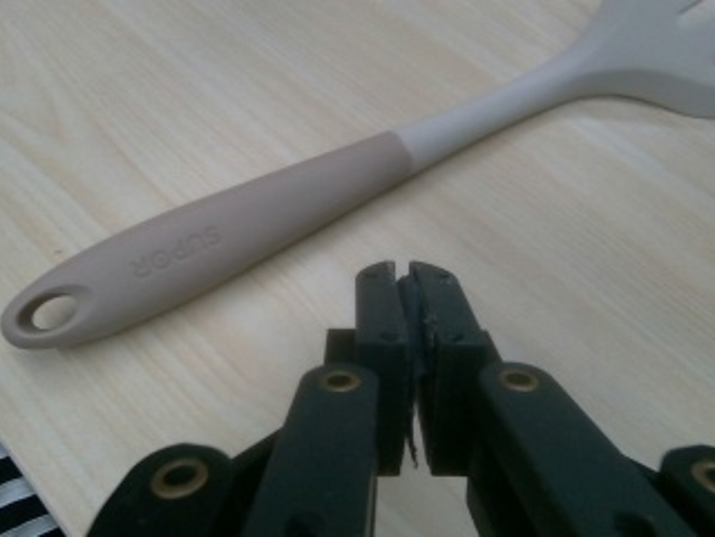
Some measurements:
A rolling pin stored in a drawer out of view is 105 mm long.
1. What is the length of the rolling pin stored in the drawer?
The rolling pin is 105 mm long.
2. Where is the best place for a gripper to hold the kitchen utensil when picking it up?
Around the middle of its handle.
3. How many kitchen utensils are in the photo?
There is one kitchen utensil.
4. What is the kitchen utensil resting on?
The utensil is lying on a light wood-grain surface.
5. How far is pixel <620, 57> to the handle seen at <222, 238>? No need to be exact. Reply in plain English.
I get 16 cm.
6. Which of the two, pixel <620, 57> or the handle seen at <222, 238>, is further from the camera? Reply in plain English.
The farther one is pixel <620, 57>.
